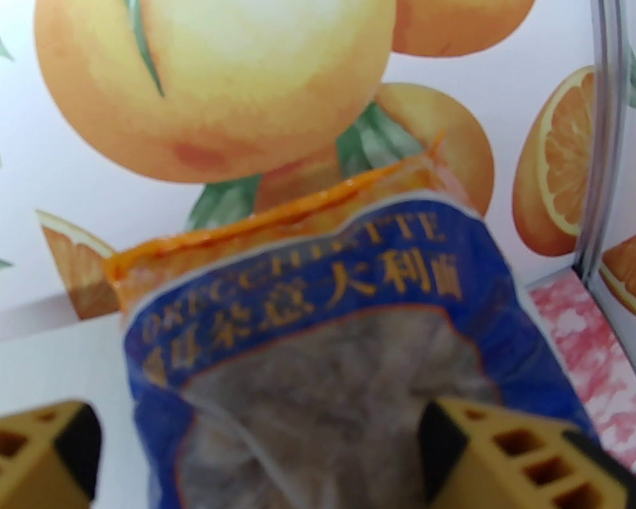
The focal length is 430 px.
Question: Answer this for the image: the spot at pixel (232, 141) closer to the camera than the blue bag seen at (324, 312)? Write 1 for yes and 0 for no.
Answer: 0

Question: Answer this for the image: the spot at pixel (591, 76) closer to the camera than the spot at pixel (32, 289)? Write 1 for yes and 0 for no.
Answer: 1

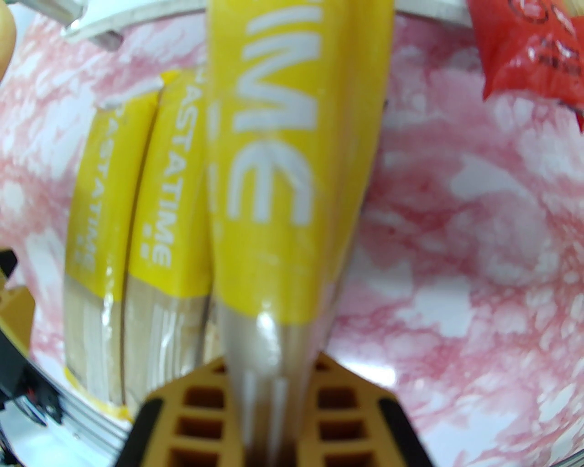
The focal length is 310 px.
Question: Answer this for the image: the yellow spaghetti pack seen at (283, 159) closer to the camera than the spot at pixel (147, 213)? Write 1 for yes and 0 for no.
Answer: 1

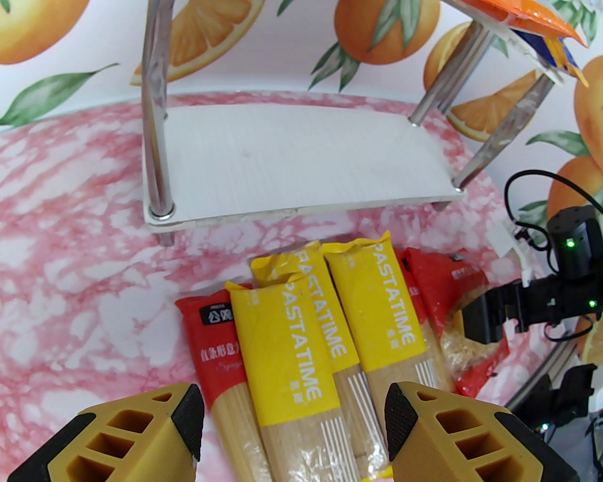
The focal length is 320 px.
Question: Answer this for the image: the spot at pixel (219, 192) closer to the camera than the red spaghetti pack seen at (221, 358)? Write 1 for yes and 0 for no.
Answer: 0

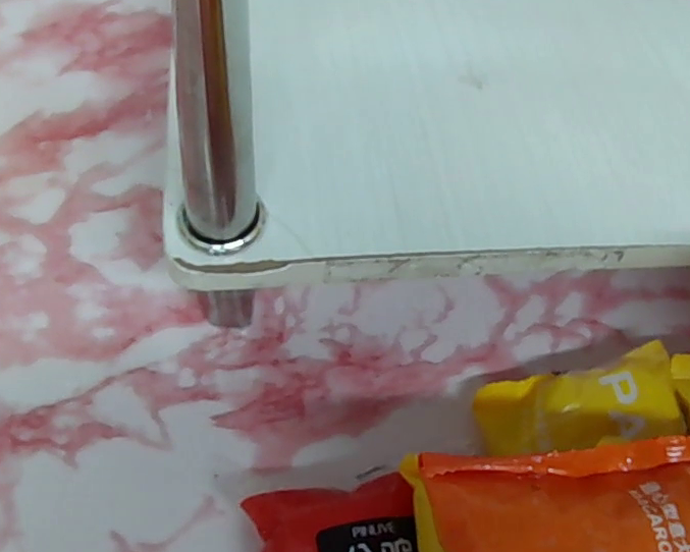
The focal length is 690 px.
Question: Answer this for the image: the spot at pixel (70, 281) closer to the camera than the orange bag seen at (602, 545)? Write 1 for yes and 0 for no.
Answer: 0

